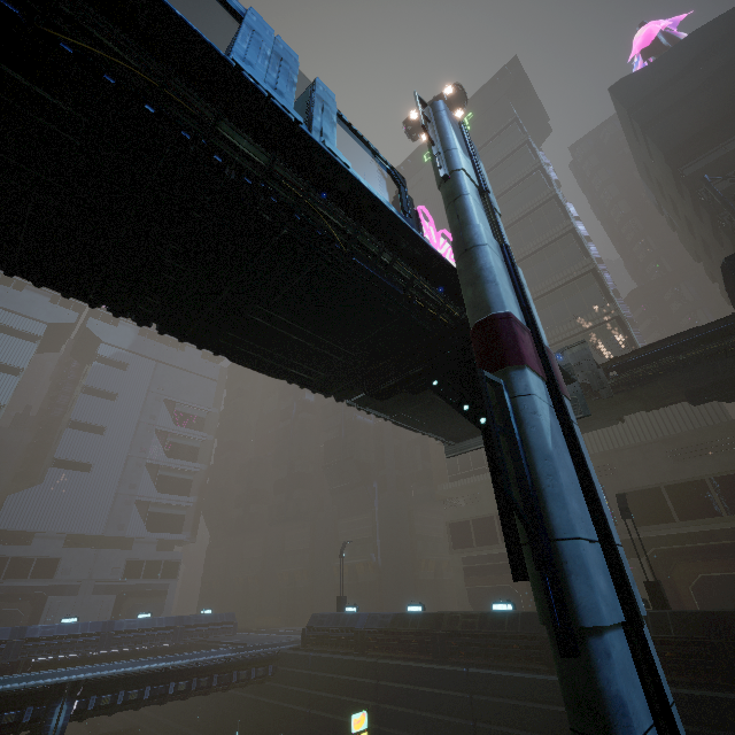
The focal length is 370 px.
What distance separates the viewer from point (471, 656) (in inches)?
718

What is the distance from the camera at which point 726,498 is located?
79.2 feet

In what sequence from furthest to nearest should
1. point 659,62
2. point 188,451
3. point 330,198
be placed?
point 188,451 > point 659,62 > point 330,198

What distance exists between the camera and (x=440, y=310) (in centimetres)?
820

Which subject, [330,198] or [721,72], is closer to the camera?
[330,198]

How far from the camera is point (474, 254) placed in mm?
7328

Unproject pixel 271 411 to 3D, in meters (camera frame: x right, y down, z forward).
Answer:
(-18.43, 8.50, 70.62)

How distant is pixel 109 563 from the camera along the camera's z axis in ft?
174

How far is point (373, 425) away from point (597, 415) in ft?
106

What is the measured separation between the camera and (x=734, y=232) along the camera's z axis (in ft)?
84.9

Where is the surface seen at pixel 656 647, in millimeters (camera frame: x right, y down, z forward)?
(10807, 10463, 13750)

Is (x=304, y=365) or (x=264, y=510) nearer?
(x=304, y=365)

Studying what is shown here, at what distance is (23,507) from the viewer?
49.0 meters

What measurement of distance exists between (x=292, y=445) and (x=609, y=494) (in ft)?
135

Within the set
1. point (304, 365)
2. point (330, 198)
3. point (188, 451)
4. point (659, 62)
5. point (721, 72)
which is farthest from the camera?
point (188, 451)

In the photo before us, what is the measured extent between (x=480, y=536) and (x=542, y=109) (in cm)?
6866

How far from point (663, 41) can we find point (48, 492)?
293ft

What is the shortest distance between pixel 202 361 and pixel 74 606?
4335cm

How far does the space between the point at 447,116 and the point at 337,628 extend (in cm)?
2865

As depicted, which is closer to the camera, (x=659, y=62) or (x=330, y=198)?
(x=330, y=198)

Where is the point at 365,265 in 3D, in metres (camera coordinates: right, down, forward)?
(-0.03, -1.85, 6.70)

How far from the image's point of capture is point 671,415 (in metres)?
27.6

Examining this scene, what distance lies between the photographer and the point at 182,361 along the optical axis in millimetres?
73125
